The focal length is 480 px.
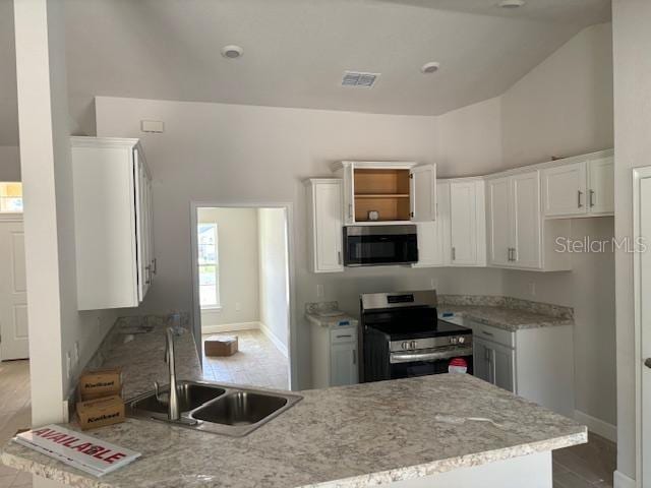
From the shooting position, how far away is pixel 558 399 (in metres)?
4.09

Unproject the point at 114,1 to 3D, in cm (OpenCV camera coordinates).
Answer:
(-130, -150, 297)

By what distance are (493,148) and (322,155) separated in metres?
1.74

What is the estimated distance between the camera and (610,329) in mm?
3758

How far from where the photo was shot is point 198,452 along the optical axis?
63.9 inches

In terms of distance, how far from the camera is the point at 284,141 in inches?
185

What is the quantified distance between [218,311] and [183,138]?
15.3 ft

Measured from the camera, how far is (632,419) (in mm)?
2992

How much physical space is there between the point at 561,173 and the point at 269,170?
2547mm

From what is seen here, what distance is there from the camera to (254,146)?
4.60m

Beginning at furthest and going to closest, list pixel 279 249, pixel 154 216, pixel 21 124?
pixel 279 249
pixel 154 216
pixel 21 124

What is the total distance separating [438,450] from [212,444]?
0.78m

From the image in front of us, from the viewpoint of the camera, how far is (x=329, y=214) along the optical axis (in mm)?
4508

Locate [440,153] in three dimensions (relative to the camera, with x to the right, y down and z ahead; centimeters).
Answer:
(124, -97, 516)

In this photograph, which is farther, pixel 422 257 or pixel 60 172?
pixel 422 257

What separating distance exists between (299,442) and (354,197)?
302 centimetres

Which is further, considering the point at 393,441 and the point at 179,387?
the point at 179,387

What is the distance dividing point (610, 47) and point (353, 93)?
2.06m

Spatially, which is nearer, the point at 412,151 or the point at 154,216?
the point at 154,216

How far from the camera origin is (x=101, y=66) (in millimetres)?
3670

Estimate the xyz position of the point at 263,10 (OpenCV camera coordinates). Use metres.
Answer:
(-0.40, -1.53, 3.16)

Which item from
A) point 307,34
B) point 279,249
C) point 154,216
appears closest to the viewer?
point 307,34

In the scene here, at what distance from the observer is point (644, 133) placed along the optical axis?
9.32 feet
